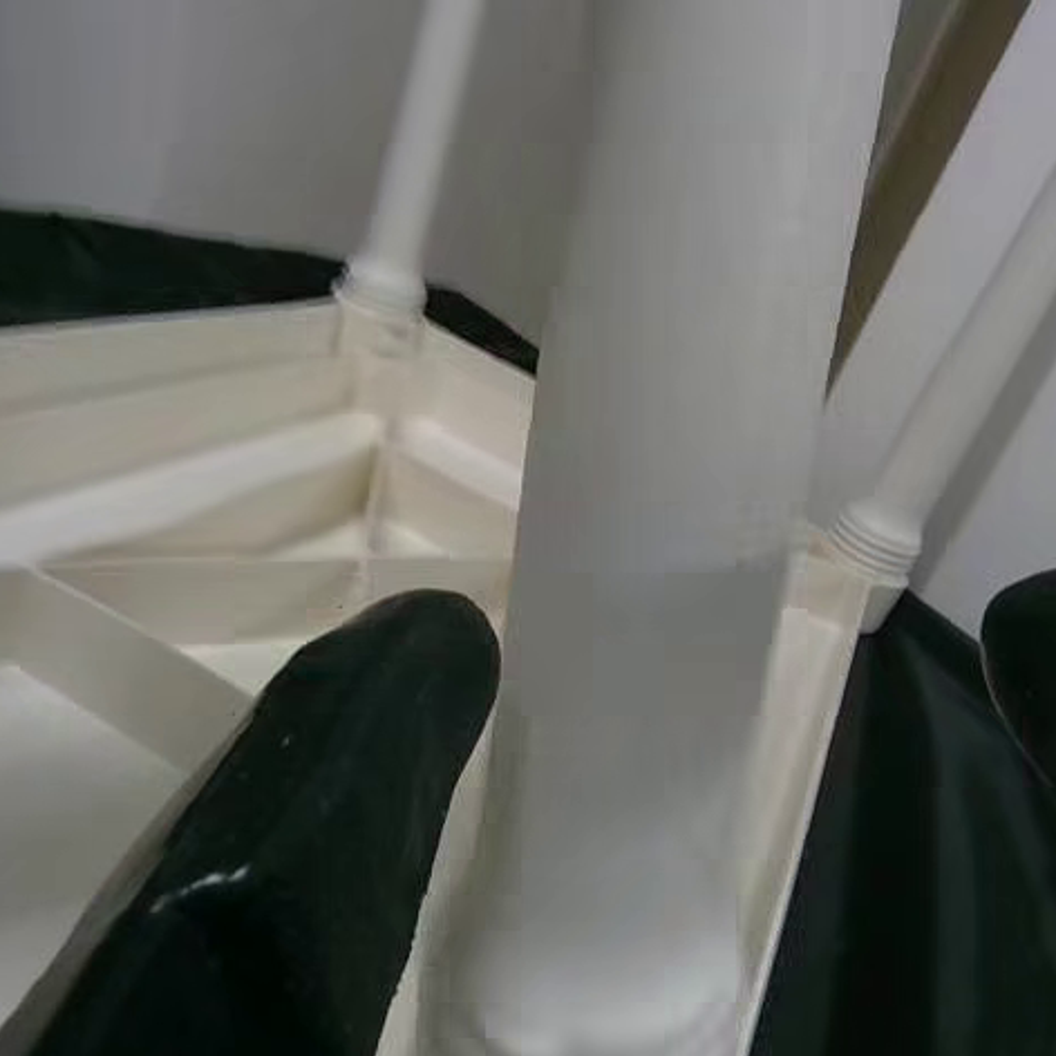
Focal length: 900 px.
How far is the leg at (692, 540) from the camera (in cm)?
10.5
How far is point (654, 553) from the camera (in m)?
0.098
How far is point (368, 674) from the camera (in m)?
0.076
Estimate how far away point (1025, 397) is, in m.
0.503
